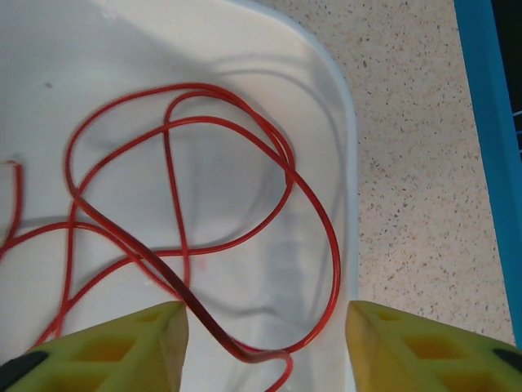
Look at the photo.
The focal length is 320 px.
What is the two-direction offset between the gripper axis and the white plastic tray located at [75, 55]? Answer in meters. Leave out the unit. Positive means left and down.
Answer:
(0.092, -0.067)
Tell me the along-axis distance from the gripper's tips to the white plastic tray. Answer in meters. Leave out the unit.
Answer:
0.099
